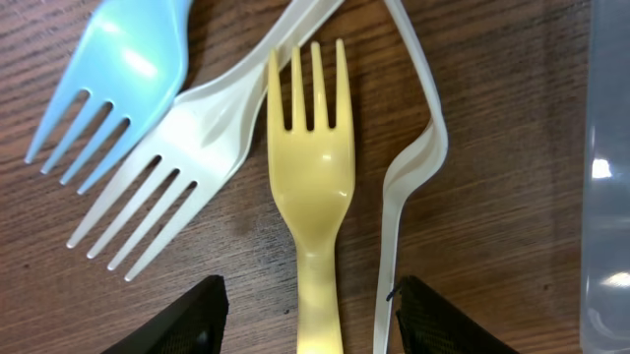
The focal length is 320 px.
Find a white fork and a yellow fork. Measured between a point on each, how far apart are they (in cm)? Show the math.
White fork: at (182, 172), depth ≈ 10.2 cm
Yellow fork: at (310, 187), depth ≈ 9.9 cm
Gap across the image ≈ 4.1 cm
Depth gap = 10.2 - 9.9 = 0.3 cm
Total distance = sqrt(gap across the image^2 + depth gap^2) = sqrt(4.1^2 + 0.3^2) = 4.1 cm
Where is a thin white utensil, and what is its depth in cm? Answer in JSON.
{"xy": [413, 168], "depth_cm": 10.2}
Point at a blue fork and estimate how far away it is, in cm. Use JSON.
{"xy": [112, 68], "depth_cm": 8.8}
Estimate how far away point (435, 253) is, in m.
0.12
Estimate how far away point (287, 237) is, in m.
0.11
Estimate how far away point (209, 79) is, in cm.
9.1
